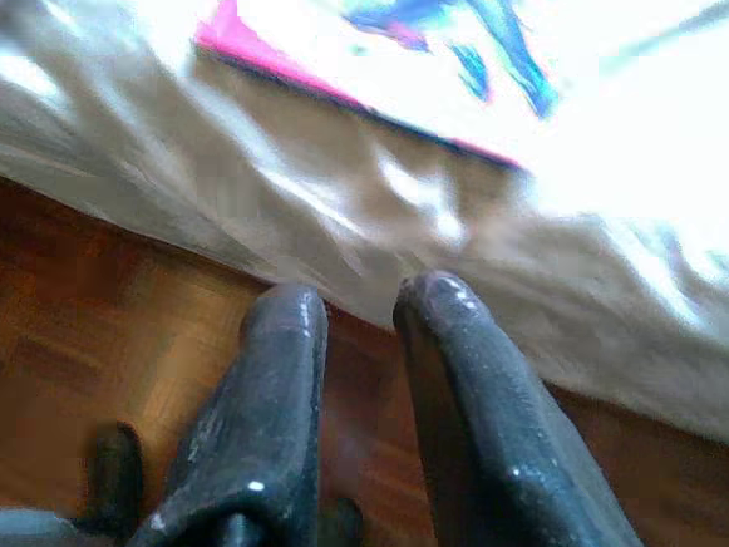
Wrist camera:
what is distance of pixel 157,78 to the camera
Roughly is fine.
~31 centimeters
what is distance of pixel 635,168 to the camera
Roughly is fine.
~31 centimeters
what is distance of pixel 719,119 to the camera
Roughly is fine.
~31 centimeters
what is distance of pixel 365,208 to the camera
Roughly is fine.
~33 centimeters
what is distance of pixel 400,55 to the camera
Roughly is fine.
~29 centimeters
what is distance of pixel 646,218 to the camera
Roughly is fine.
~31 centimeters
